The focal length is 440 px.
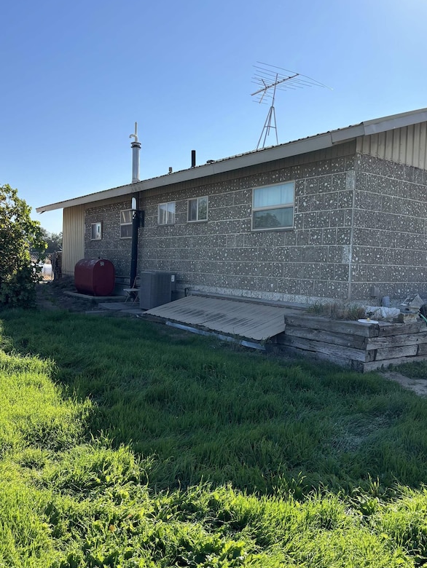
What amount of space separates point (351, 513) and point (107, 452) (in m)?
1.74

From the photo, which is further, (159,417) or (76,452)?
(159,417)

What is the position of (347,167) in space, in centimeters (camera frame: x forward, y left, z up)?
(722, -220, 191)

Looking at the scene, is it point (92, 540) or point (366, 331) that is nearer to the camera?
point (92, 540)

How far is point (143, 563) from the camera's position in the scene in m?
2.16

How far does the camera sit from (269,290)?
8.72 metres

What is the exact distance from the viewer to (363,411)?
4368 mm

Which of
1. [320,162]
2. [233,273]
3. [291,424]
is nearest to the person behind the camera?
[291,424]

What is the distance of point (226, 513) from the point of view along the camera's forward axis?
2.62 metres

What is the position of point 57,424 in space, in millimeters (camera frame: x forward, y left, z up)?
(3715, 1322, -1192)

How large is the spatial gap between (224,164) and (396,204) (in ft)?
11.5

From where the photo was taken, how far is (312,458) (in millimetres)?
3353

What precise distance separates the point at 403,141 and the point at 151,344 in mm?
5626

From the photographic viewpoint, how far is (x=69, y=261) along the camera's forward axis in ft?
62.5

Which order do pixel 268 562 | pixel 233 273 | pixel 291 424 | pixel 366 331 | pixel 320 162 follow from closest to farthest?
pixel 268 562
pixel 291 424
pixel 366 331
pixel 320 162
pixel 233 273

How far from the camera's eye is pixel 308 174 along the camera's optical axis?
311 inches

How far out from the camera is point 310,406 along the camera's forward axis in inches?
178

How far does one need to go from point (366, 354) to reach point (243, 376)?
167cm

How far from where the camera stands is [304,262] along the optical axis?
26.1 ft

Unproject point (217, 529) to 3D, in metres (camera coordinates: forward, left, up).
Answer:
(2.48, -0.02, -1.39)

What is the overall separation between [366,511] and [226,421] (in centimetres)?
159

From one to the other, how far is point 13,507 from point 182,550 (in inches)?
40.0

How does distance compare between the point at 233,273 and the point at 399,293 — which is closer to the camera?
the point at 399,293
